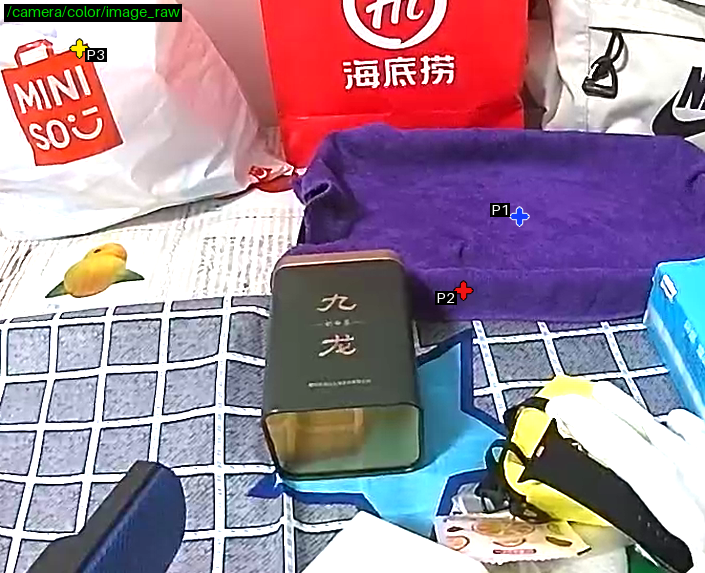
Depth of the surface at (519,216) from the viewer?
0.507 metres
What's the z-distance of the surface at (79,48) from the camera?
0.423 metres
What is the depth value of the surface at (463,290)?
0.412 metres
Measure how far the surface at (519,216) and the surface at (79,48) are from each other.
0.370 metres
